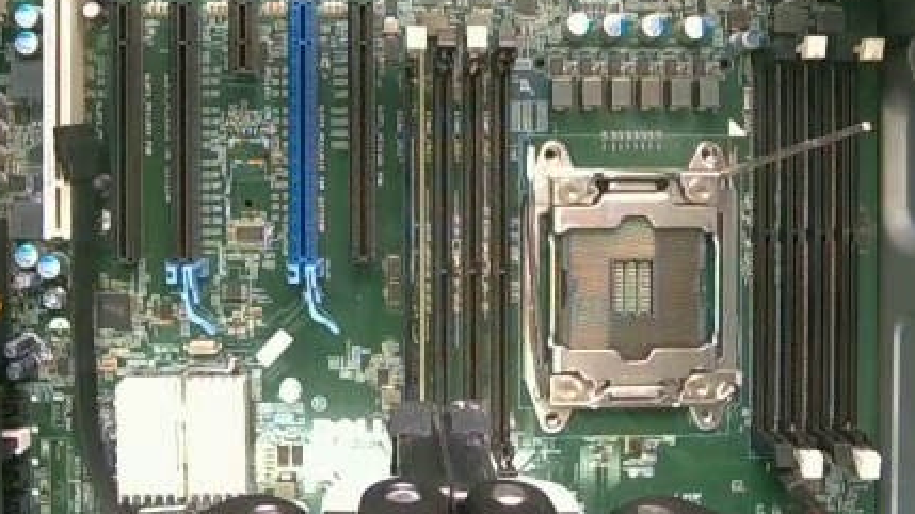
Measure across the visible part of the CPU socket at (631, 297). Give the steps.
Physical span: about 8.2 cm
Endpoints: (629, 172), (633, 407)
Apparent span = sqrt((633 - 629)^2 + (407 - 172)^2) = 235 px
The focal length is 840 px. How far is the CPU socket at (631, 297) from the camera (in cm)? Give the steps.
Depth = focal length * physical span / apparent span = 840 * 8.2 / 235 = 29.3 cm
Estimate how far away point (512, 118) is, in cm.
29.8
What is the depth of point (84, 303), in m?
0.29
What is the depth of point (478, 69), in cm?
29.2
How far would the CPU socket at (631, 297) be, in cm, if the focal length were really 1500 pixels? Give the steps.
Depth = focal length * physical span / apparent span = 1500 * 8.2 / 235 = 52.3 cm
